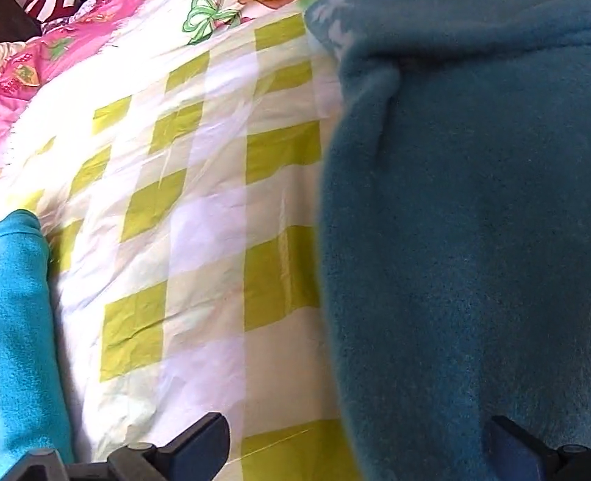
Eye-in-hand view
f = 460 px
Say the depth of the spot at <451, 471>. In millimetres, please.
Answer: 128 mm
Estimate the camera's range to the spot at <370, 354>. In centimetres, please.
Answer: 16.9 cm
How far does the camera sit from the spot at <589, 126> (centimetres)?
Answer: 21.6 cm
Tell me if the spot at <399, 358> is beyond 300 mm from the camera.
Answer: no
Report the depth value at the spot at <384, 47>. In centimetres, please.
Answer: 28.5 cm
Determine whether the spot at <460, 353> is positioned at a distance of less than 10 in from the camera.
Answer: yes
